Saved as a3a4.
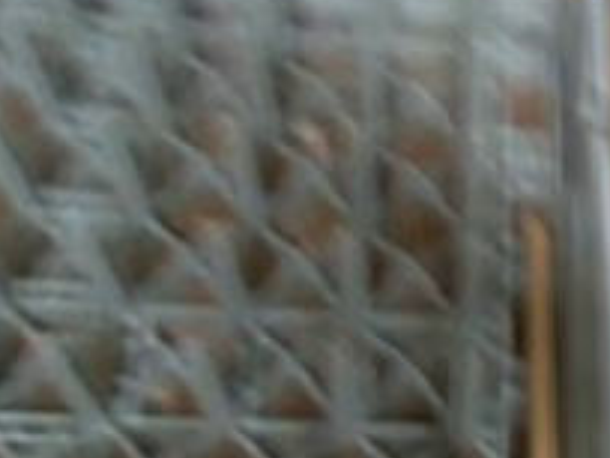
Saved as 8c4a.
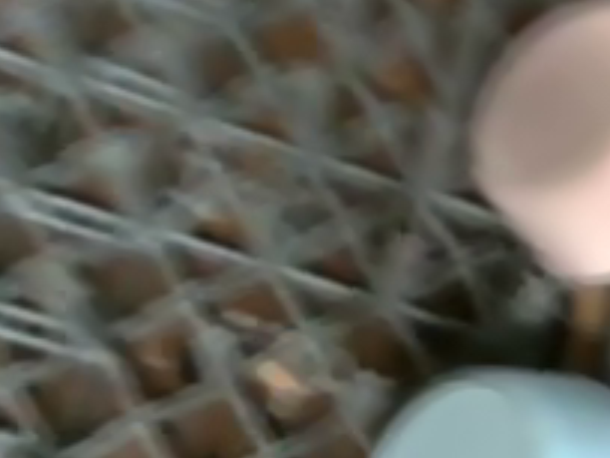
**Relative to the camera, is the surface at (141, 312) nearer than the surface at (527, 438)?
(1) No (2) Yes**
(1) No

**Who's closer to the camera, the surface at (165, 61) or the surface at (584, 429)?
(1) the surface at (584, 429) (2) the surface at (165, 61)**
(1) the surface at (584, 429)

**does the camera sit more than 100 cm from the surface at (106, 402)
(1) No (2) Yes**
(1) No

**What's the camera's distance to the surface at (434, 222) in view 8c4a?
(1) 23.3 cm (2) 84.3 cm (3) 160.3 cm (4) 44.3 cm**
(4) 44.3 cm

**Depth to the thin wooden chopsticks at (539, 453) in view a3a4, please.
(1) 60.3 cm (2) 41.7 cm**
(2) 41.7 cm

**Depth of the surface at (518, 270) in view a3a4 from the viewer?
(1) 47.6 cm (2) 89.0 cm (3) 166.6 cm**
(1) 47.6 cm

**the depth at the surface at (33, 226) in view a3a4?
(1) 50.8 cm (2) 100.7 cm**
(1) 50.8 cm

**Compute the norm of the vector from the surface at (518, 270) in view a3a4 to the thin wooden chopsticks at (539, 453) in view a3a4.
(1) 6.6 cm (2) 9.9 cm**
(2) 9.9 cm

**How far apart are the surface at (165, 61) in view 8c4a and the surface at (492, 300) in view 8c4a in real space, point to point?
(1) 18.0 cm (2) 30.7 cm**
(1) 18.0 cm

